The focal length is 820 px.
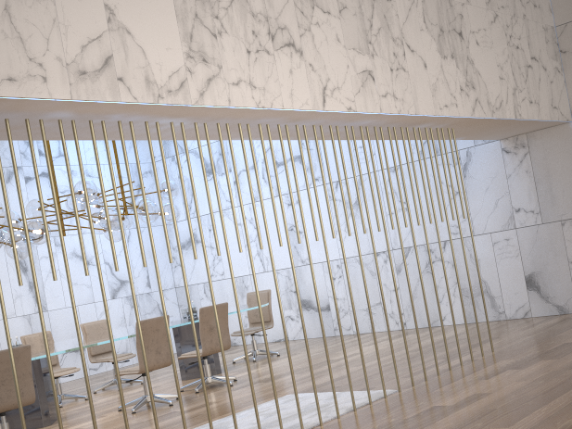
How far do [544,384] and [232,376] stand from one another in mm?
4428

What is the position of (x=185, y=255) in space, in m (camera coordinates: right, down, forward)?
(-1.93, 0.79, 15.74)

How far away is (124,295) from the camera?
14978 mm

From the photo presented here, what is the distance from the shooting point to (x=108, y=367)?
567 inches

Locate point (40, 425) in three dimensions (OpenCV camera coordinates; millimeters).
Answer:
(-2738, 2355, 8888)

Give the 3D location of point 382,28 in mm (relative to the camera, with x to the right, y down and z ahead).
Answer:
(875, -1701, 7747)

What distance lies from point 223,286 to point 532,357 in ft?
25.8

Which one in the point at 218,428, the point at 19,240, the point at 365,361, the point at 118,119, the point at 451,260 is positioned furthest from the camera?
the point at 451,260

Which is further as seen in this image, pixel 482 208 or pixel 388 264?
pixel 388 264

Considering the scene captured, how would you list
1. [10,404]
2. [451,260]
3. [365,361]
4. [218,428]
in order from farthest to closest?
[451,260], [365,361], [10,404], [218,428]

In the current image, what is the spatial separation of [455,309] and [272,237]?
3.60 metres

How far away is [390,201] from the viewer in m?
12.8

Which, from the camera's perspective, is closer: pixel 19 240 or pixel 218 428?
pixel 218 428

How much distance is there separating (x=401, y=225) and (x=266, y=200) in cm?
271

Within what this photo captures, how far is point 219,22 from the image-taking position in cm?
599

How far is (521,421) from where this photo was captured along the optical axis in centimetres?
558

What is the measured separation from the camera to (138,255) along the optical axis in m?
15.4

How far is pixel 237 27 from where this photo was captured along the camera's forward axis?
6.14 m

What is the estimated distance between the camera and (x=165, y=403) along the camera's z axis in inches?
353

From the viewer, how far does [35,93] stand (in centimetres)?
464

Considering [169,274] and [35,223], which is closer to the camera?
[35,223]

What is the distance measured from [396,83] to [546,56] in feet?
12.5

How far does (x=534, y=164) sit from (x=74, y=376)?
26.7 feet
